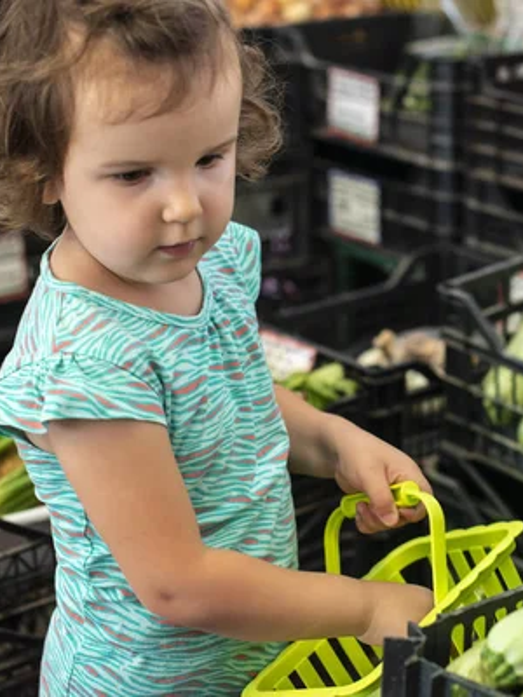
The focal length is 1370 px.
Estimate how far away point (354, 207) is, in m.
3.48
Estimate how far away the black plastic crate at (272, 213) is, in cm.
360.0
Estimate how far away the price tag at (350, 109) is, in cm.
332.0
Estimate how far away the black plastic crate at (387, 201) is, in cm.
339.8
